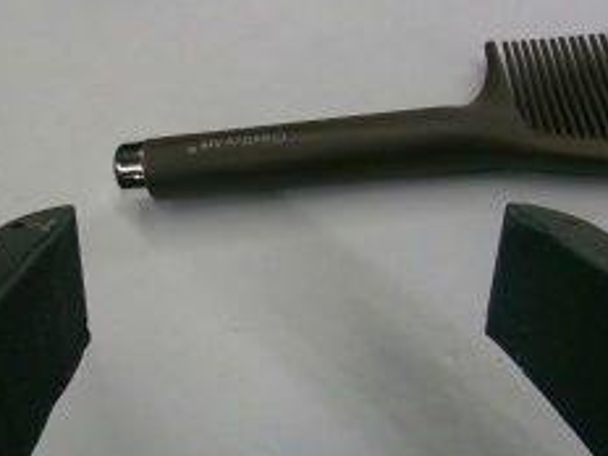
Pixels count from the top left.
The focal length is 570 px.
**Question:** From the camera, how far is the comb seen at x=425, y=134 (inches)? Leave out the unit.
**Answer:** 6.4

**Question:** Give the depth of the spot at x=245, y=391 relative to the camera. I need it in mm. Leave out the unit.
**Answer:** 147

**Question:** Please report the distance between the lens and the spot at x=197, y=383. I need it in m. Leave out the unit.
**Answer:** 0.150

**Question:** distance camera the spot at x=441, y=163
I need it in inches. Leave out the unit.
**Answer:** 6.5

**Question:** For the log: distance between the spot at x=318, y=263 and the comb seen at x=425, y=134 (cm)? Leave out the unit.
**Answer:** 4.6

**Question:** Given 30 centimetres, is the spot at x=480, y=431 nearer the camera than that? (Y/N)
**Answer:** Y

